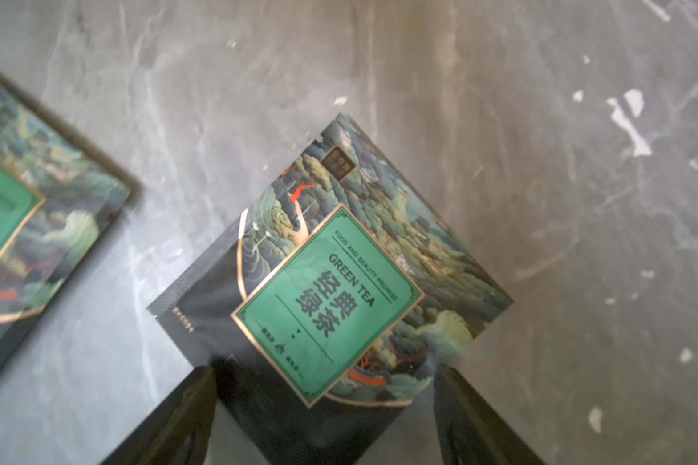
Robot self-check: advance 40 mm in gripper direction; still short of the green label at (x=333, y=297)?
Answer: no
Robot self-check: advance 10 mm in gripper direction; still short of the green packet at (x=1, y=204)?
Answer: yes
L/R offset to the green packet at (x=1, y=204) from the tips (millimetres)? Leave out the unit. Positive means right.
Answer: -109
In the wrist view, how should the gripper be shifted to sit in line with the green label at (x=333, y=297) (millimetres)? Leave out the unit. Positive means right and up.
Answer: [4, 18]
Homework: given the wrist camera view, must the robot's hand move up or down to point directly at the green packet at (x=1, y=204)?
Answer: up
